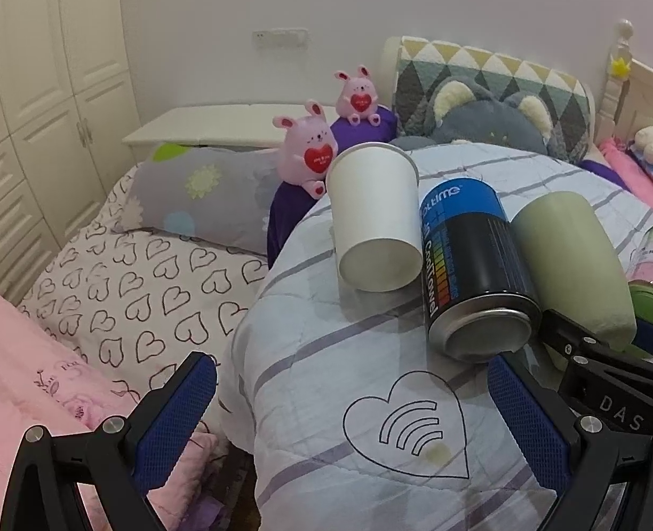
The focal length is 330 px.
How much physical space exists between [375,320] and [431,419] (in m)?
0.071

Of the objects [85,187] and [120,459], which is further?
[85,187]

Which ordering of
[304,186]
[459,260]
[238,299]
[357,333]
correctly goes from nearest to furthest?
[459,260]
[357,333]
[304,186]
[238,299]

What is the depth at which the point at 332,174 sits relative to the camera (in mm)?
237

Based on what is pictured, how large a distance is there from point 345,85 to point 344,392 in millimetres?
812

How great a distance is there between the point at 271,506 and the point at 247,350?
0.335 feet

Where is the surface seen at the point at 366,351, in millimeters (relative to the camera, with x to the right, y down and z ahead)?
(23, 49, 183)

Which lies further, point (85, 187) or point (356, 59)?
point (85, 187)

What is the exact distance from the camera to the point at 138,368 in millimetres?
621

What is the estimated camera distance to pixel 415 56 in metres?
0.848

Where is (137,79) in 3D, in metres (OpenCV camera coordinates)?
(-1.033, -0.976, 1.343)

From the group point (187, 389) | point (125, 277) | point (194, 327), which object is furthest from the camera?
point (125, 277)

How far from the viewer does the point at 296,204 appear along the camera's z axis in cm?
56.8

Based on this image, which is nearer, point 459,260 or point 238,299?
point 459,260

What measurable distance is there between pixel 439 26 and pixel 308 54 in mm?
507

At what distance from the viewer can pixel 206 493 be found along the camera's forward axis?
43.6cm

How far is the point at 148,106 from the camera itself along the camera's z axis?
1453mm

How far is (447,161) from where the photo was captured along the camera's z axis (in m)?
0.353

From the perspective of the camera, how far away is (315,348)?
0.186 meters

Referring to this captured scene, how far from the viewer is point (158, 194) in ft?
3.068

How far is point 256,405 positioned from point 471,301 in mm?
131

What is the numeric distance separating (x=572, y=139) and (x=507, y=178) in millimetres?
763

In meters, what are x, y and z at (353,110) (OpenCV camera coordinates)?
(0.065, -0.403, 0.788)
